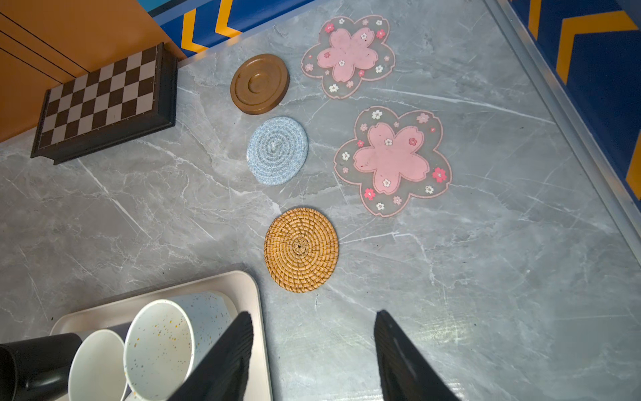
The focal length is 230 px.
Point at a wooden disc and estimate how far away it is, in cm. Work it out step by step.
Pixel: (259, 87)
Edges: (237, 106), (283, 61)
Span in pixels = √((283 - 237)² + (106 - 61)²) = 64 px
Real span ≈ 10.8 cm
Depth = focal length × real span / span in pixels = 230 × 10.8 / 64 = 38.8 cm
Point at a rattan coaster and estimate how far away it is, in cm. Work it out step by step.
Pixel: (301, 240)
Edges: (264, 250), (338, 250)
Span in pixels = 338 - 264 = 74 px
Real span ≈ 10.6 cm
Depth = focal length × real span / span in pixels = 230 × 10.6 / 74 = 32.9 cm
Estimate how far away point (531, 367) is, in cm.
22.9
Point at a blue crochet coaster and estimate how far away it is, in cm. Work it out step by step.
Pixel: (277, 149)
Edges: (253, 174), (301, 126)
Span in pixels = √((301 - 253)² + (174 - 126)²) = 68 px
Real span ≈ 10.5 cm
Depth = focal length × real span / span in pixels = 230 × 10.5 / 68 = 35.5 cm
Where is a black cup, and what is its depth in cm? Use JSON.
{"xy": [50, 360], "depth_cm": 28.5}
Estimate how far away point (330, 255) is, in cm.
30.0
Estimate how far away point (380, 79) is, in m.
0.348
